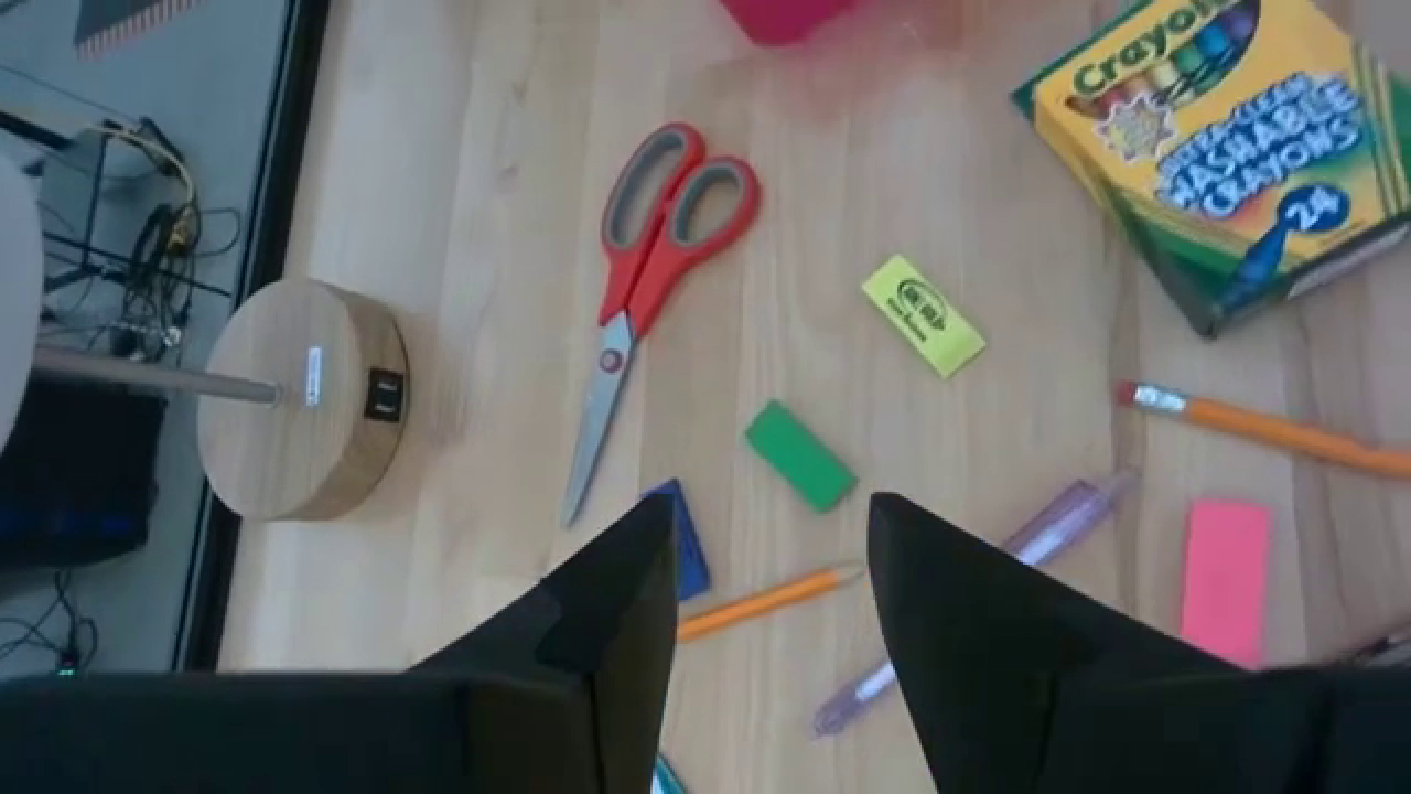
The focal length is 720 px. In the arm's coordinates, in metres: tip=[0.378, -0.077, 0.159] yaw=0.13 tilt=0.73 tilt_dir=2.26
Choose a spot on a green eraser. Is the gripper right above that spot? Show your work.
Green eraser: at (796, 455)
Spot straight below the gripper: (940, 559)
Offset right in the picture ≈ -0.050 m
Offset up in the picture ≈ 0.041 m
Picture right, in the arm's axes = (cos(yaw), sin(yaw)) = (cos(0.13), sin(0.13)) = (0.992, 0.130)
Picture up, in the arm's axes = (-sin(yaw), cos(yaw)) = (-0.130, 0.992)
Move = offset right × picture right + offset up × picture up = -0.050 × (0.992, 0.130) + 0.041 × (-0.130, 0.992) = (-0.055, 0.034) m
Goal = tip + move = (0.378, -0.077) + (-0.055, 0.034) = (0.323, -0.043) m
Length of the move = √((-0.055)² + 0.034²) = 0.065 m
Lined up (within 0.02 m)? 0.065 ≥ 0.02, so no
